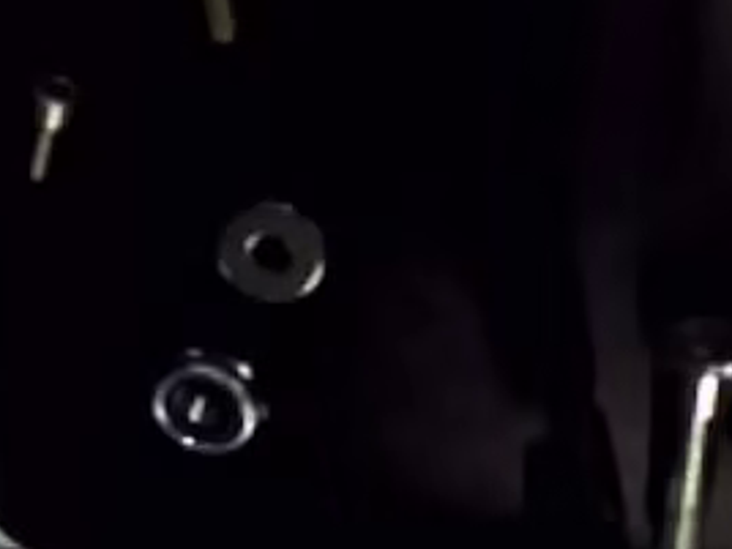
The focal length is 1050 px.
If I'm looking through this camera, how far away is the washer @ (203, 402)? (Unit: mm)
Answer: 178
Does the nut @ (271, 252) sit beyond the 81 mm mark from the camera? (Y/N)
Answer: Y
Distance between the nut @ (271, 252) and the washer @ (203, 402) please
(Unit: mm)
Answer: 30
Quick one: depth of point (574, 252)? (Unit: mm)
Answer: 163
